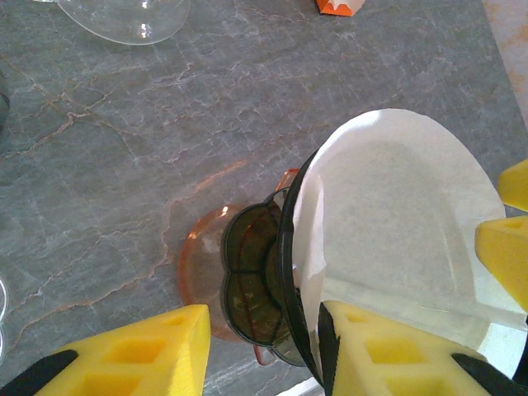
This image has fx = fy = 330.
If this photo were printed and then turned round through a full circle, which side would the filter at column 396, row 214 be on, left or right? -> Right
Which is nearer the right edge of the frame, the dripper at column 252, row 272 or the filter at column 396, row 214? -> The filter
